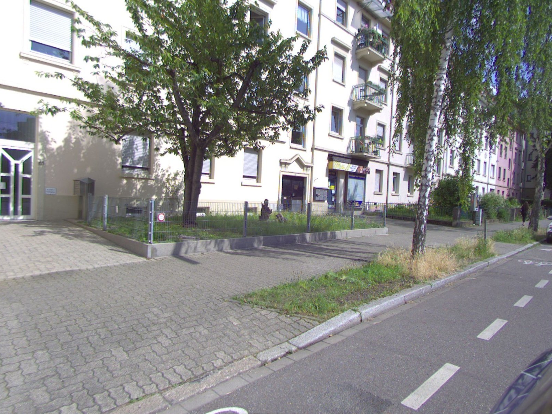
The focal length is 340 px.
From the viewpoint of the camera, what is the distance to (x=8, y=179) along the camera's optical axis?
9.70m

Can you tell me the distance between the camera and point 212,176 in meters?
15.0

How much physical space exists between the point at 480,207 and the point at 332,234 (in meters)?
18.3

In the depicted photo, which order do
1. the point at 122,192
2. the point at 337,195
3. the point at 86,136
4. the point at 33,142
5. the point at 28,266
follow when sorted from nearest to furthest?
the point at 28,266 < the point at 33,142 < the point at 86,136 < the point at 122,192 < the point at 337,195

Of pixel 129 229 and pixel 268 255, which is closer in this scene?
pixel 268 255

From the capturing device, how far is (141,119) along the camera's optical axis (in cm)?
825

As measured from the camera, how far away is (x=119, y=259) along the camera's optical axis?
624cm

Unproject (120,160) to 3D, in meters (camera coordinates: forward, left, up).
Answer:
(11.90, 5.54, 1.57)

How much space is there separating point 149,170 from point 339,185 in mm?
12635

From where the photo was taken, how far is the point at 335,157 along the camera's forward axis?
68.9 feet

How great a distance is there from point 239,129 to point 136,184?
4.96 meters

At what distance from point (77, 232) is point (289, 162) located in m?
11.9

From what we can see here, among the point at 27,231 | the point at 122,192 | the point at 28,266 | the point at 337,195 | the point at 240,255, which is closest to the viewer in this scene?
the point at 28,266

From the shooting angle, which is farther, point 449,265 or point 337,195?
point 337,195

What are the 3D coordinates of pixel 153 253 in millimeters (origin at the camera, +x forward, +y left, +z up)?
(6638, 2428, -886)

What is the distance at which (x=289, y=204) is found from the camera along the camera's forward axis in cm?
1740

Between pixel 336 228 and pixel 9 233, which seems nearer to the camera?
pixel 9 233

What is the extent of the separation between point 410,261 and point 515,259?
15.2 feet

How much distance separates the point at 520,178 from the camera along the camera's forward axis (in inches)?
2391

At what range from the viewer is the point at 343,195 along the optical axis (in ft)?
72.7

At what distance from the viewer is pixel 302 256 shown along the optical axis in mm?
7745

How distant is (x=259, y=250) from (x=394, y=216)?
54.2ft

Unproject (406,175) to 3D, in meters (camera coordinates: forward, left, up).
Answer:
(28.56, -10.65, 2.45)
